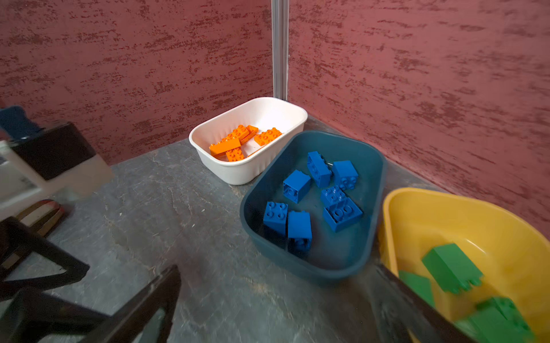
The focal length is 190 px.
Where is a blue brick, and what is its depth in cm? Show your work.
Position in the image: (296, 185)
Edges: (287, 198), (305, 174)
Span in pixels = √((305 - 287)² + (198 - 174)²) = 30 px
Actual span ≈ 5.1 cm
Depth = focal length · actual span / span in pixels = 190 · 5.1 / 30 = 32.3 cm
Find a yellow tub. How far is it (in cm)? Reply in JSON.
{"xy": [428, 218], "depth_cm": 28.1}
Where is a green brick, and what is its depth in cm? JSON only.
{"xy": [455, 273], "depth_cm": 21.8}
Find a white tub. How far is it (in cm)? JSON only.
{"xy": [266, 113], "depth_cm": 51.9}
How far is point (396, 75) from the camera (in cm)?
36.4
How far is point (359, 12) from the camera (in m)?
0.375
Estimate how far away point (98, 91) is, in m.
0.403
